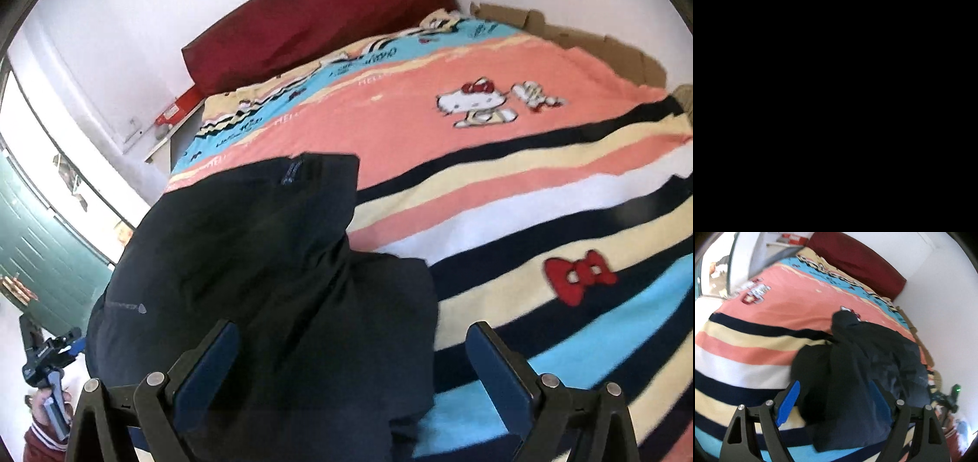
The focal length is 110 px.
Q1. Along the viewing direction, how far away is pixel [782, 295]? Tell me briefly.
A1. Looks like 0.342 m.

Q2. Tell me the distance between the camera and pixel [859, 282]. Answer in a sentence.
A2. That's 1.118 m.

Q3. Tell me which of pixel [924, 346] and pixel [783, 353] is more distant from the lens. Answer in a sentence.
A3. My answer is pixel [924, 346].

